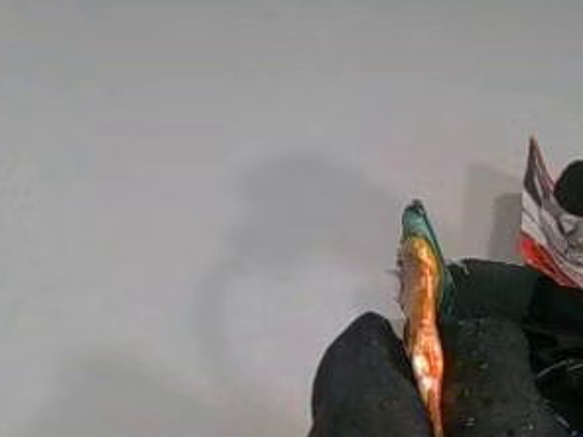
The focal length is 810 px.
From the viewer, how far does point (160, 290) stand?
0.812ft

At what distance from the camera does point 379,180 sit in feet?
1.039

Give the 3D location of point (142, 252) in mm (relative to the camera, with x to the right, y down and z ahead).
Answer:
(-47, 12, 262)

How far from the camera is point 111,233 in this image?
0.886ft

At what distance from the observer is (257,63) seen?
401mm

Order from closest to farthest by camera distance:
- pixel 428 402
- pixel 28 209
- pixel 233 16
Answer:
pixel 428 402 < pixel 28 209 < pixel 233 16

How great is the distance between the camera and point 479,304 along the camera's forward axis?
185 millimetres

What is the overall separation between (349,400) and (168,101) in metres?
0.295

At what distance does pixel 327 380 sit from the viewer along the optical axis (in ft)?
0.270

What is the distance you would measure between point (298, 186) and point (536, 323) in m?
0.145

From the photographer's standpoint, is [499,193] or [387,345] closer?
[387,345]

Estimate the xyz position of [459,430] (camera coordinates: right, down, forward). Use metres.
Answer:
(0.015, 0.019, 0.071)

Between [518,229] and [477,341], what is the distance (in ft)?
0.728

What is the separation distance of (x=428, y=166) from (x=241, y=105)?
8.8cm

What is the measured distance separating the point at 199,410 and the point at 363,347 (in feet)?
0.430

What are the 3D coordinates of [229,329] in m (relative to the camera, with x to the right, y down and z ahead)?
(-0.018, 0.033, 0.235)

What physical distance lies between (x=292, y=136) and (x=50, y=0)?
183 mm

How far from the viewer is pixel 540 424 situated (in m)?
0.069

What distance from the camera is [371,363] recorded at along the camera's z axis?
81 mm

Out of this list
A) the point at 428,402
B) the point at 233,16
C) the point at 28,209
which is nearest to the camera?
the point at 428,402

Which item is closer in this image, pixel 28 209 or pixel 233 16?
pixel 28 209

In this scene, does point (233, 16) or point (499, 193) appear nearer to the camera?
point (499, 193)

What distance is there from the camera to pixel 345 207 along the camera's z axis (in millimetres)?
297
